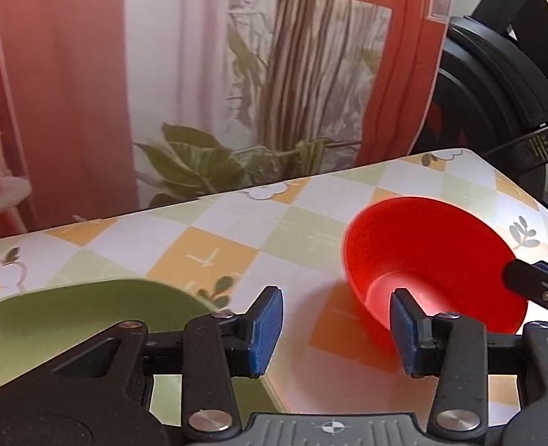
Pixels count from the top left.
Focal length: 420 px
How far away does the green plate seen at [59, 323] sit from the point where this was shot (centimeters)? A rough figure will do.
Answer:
18 cm.
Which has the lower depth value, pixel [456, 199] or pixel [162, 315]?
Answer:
Pixel [162, 315].
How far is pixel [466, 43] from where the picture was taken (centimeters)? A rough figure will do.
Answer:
55 cm.
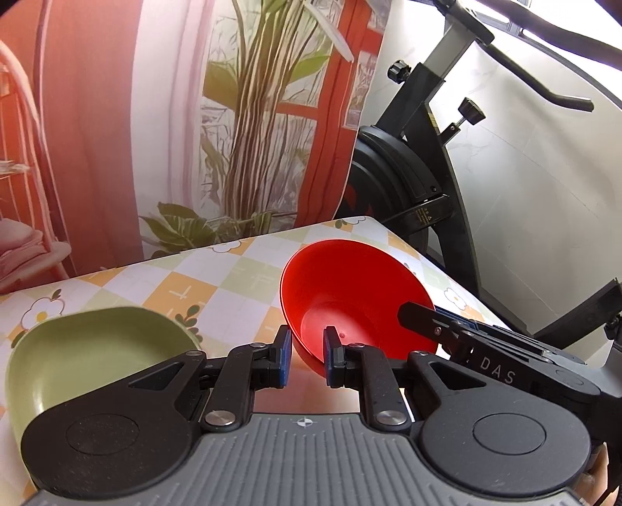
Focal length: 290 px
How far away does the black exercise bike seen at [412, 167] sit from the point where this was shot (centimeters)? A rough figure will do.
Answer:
55 cm.
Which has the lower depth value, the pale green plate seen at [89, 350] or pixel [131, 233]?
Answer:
The pale green plate seen at [89, 350].
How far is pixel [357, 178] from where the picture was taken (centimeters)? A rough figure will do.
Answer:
66 cm.
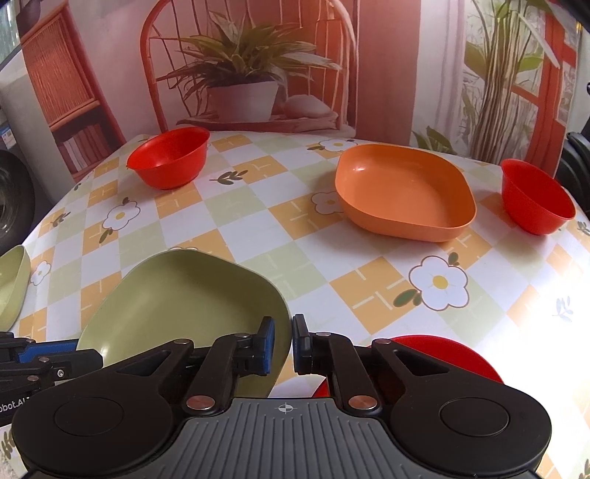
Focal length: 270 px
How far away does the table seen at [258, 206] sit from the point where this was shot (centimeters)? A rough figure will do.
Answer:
29 cm.
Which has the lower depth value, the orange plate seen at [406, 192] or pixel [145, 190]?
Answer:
The orange plate seen at [406, 192].
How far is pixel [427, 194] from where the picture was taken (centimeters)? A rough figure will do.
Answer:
28 cm.
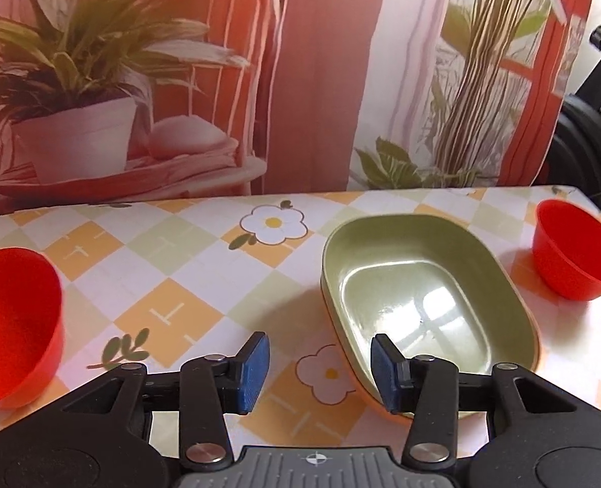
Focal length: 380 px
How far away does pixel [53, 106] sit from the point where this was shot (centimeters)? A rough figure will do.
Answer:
31 cm.
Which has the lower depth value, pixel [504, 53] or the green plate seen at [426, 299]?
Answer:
The green plate seen at [426, 299].
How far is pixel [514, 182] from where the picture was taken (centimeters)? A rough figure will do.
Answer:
61 cm.
